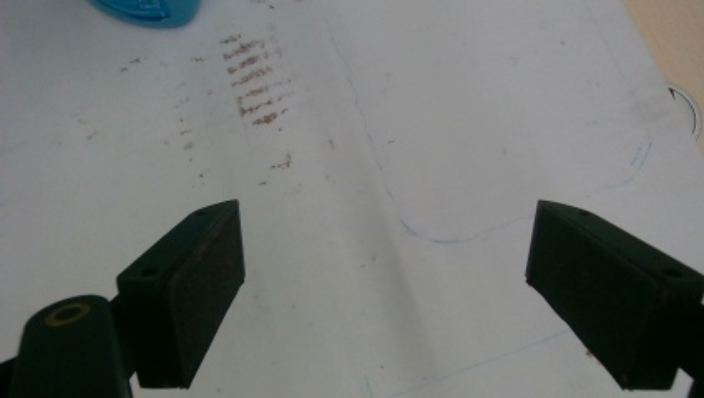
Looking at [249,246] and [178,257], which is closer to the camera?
[178,257]

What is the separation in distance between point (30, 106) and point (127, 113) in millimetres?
69

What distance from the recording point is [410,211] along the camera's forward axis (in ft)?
0.763

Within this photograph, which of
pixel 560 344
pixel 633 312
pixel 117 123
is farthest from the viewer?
pixel 117 123

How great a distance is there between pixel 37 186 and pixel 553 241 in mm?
300

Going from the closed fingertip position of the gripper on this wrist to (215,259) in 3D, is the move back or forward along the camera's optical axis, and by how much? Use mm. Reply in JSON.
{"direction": "back", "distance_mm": 32}

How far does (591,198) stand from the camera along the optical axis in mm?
234

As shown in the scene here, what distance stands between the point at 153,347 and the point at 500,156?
0.226m

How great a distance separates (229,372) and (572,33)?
1.055 feet

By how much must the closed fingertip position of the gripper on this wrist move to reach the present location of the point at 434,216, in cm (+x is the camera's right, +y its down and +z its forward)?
(4.4, 0.5, 12.0)

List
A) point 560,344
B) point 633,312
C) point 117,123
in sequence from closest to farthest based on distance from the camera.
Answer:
point 633,312
point 560,344
point 117,123

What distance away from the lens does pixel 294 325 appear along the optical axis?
221mm

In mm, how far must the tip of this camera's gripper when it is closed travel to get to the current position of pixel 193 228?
54

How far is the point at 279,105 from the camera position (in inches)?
9.67

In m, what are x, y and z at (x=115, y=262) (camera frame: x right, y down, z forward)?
(-0.151, 0.041, 0.229)

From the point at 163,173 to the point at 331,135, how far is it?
0.114 m

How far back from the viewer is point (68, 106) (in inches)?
9.78

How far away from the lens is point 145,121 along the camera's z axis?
9.66 inches

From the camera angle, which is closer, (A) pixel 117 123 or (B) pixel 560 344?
(B) pixel 560 344

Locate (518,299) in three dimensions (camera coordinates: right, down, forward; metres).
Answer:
(0.104, 0.063, 0.223)

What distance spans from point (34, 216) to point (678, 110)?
17.20 inches

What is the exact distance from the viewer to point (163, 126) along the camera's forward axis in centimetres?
24.4

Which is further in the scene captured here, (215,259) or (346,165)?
(346,165)

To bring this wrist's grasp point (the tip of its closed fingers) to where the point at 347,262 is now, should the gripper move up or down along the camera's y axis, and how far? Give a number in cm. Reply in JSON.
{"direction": "down", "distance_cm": 3.4}

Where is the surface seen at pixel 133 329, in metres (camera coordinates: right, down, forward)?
(-0.039, 0.024, 0.064)

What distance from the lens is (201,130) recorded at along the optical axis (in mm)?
243

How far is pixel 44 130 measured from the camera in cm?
24.6
